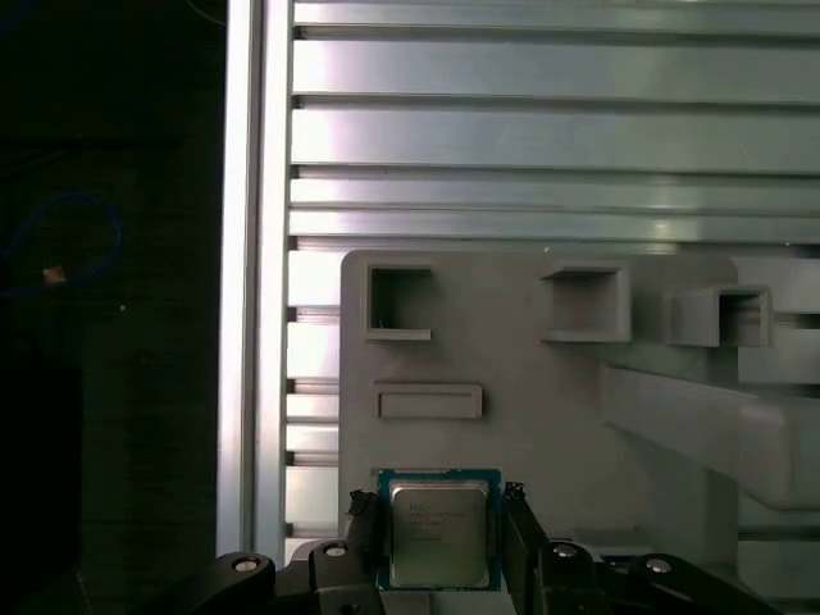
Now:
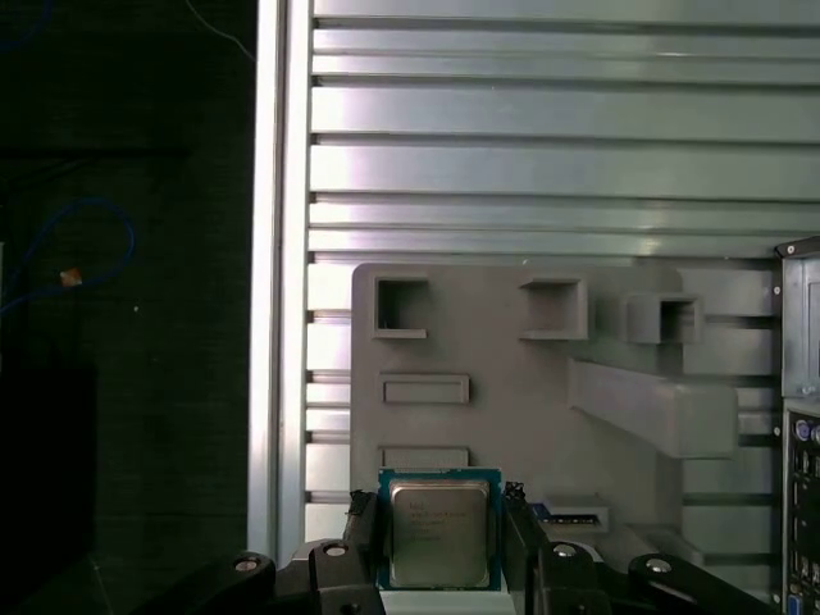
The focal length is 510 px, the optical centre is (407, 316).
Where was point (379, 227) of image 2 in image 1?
[373, 207]
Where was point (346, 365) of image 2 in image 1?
[334, 372]
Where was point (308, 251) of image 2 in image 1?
[288, 236]
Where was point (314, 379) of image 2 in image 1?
[296, 389]
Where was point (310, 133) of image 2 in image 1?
[292, 95]
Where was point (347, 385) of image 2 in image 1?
[336, 395]
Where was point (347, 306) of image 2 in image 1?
[336, 302]
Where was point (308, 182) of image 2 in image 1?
[288, 153]
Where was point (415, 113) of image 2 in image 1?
[416, 71]
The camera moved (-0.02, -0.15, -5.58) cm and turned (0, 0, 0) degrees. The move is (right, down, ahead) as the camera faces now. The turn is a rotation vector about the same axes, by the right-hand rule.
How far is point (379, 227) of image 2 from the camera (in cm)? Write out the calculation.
In image 1: (373, 207)
Lens distortion: small
Without the rotation = (373, 207) rotated by (0, 0, 0) degrees = (373, 207)
Disparity in y = 207 − 227 = -20 px
Pixels from centre = 207 − 316 = -109 px
Depth = (focal length × move down − pixels from centre × move ahead) / disparity = (510 × (-0.15) − (-109) × (-5.58)) / (-20) = (-76.5 − 608.22) / (-20) = -684.72 / (-20) = 34.2 cm
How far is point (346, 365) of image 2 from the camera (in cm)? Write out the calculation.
In image 1: (334, 372)
Lens distortion: small
Without the rotation = (334, 372) rotated by (0, 0, 0) degrees = (334, 372)
Disparity in x = 334 − 346 = -12 px
Pixels from centre = 334 − 407 = -73 px
Depth = (focal length × move right − pixels from centre × move ahead) / disparity = (510 × (-0.02) − (-73) × (-5.58)) / (-12) = (-10.2 − 407.34) / (-12) = -417.54 / (-12) = 34.8 cm
